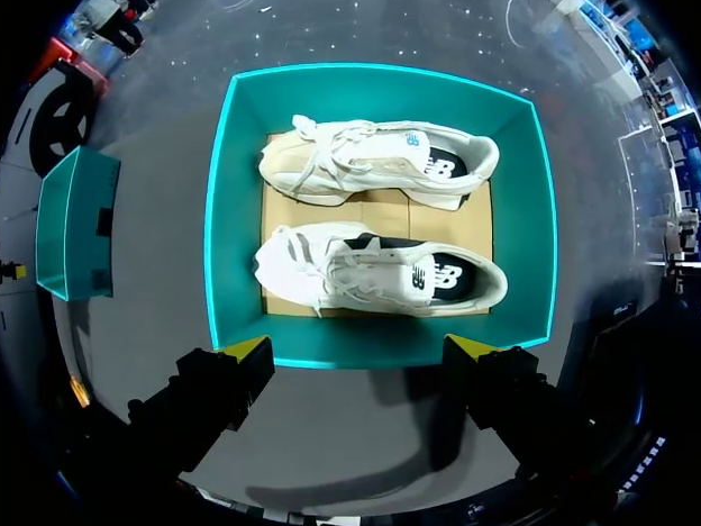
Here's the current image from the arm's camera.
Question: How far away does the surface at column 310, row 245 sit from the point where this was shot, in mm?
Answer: 256

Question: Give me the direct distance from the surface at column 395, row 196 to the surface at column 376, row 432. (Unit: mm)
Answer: 398

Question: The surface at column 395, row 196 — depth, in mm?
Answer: 324

